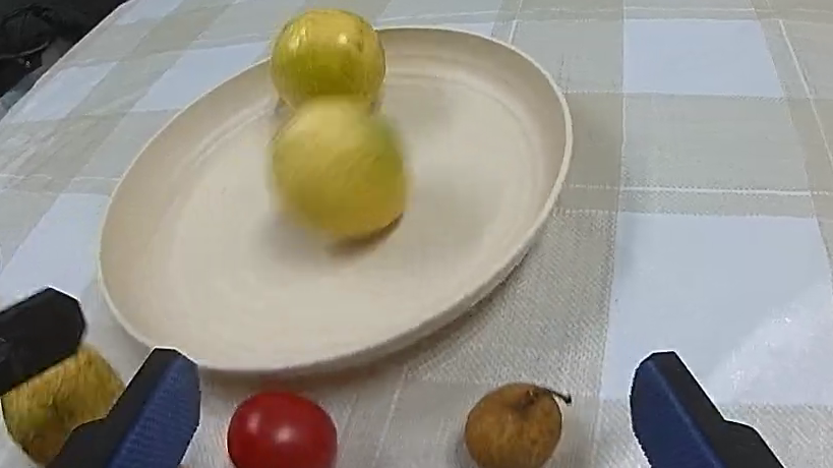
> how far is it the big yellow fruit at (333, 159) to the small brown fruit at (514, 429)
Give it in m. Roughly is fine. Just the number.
0.11
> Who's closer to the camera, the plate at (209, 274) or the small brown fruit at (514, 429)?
small brown fruit
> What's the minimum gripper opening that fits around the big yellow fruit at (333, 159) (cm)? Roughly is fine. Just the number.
5
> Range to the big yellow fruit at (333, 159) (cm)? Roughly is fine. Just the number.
21
